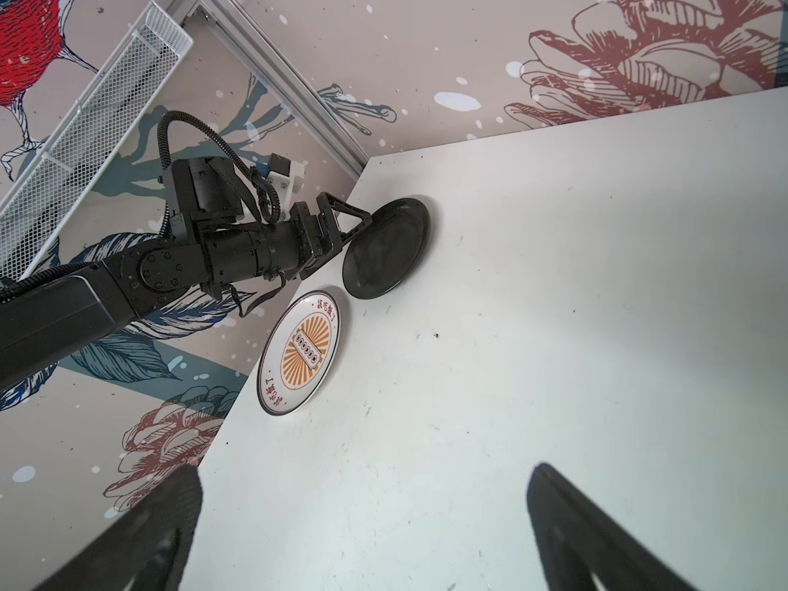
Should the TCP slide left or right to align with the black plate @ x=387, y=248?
right

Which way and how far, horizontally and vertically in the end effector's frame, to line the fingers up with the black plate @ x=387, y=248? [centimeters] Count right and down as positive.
(3.6, 7.2)

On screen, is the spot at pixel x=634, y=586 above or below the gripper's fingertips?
below

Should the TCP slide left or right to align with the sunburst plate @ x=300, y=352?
left

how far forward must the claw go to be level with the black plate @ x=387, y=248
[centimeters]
37.5

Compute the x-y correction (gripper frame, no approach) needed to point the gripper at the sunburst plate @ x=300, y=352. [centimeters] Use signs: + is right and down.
(-9.1, 21.3)

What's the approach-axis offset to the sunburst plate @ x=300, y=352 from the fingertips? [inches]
13.5

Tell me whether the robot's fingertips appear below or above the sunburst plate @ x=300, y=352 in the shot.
below

